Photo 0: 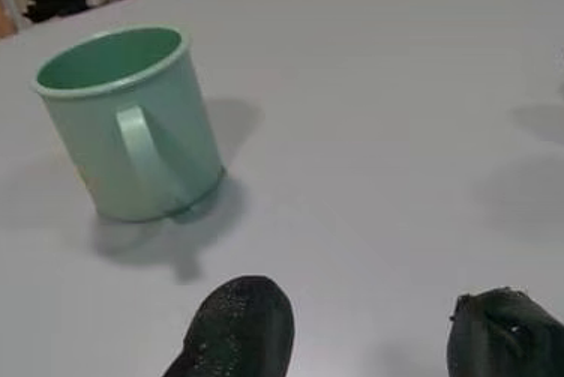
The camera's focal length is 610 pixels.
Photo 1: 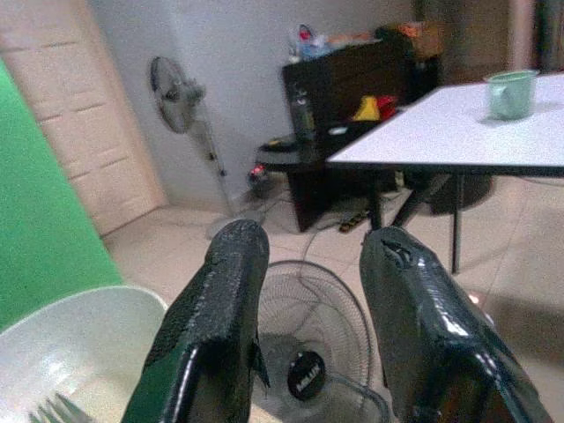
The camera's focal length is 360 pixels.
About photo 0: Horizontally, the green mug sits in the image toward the left.
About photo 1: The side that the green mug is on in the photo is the right.
